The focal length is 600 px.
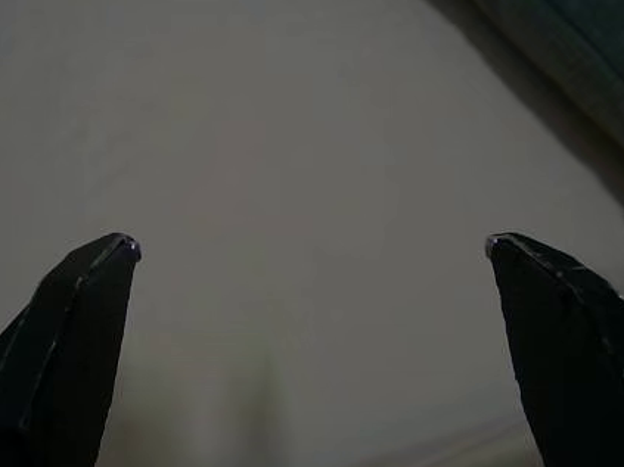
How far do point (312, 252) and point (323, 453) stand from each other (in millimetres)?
108

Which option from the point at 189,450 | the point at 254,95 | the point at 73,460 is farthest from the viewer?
the point at 254,95

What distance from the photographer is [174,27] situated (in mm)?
452

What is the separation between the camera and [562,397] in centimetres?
8.8

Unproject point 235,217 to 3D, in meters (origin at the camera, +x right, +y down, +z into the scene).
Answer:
(-0.047, -0.010, 0.368)

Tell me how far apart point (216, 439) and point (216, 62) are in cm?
26.0

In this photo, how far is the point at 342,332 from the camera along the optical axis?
1.098 ft

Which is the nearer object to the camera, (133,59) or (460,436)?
(460,436)

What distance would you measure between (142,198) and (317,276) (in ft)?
0.410

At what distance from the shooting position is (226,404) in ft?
1.053

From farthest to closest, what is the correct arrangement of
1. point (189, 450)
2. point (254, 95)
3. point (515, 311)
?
point (254, 95), point (189, 450), point (515, 311)

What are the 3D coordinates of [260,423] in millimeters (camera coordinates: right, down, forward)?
(-27, 98, 317)

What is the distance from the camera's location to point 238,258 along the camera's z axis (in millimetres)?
355

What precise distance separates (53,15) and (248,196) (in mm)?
253

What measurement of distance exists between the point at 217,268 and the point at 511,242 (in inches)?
10.30

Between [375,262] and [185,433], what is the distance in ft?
0.456

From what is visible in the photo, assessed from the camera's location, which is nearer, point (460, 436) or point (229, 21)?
point (460, 436)

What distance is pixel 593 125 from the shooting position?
1.265 ft

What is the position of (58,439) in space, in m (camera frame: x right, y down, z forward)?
(-0.032, 0.026, 0.075)

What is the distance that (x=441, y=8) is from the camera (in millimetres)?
440

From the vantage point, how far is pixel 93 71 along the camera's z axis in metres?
0.435

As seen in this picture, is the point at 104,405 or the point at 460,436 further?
the point at 460,436

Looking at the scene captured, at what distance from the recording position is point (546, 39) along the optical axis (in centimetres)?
35.5
